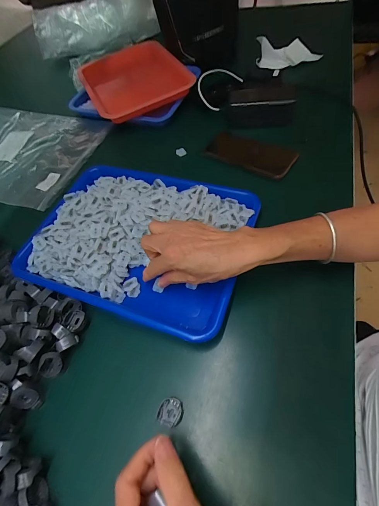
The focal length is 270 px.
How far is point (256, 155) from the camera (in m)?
0.52
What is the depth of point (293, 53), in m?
0.65
